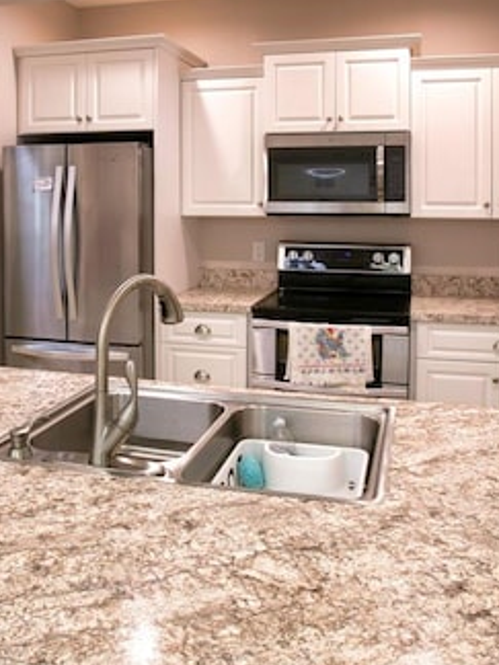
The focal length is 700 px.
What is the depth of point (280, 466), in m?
1.554
